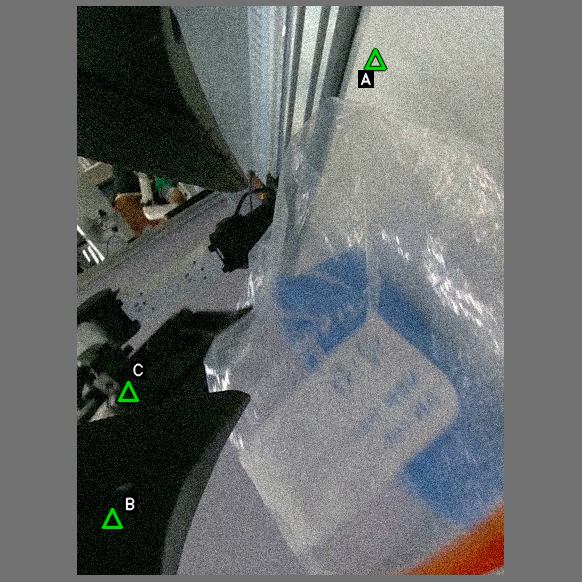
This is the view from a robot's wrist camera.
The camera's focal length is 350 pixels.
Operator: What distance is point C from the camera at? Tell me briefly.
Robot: Around 25.9 centimeters.
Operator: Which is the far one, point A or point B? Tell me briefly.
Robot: Point A, by depth.
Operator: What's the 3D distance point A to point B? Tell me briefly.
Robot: Roughly 32.4 centimeters.
